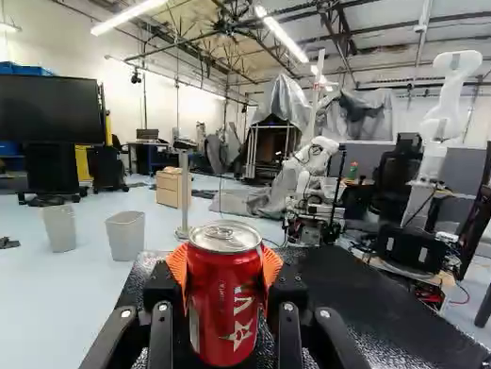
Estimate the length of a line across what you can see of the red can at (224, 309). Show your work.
Real size ≈ 11.6 cm
Endpoints: (223, 220), (226, 365)
Size in the image = √((226 - 223)² + (365 - 220)²) = 145 px
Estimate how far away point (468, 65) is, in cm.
131.7
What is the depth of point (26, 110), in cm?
299.8
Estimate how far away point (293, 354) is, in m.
0.101
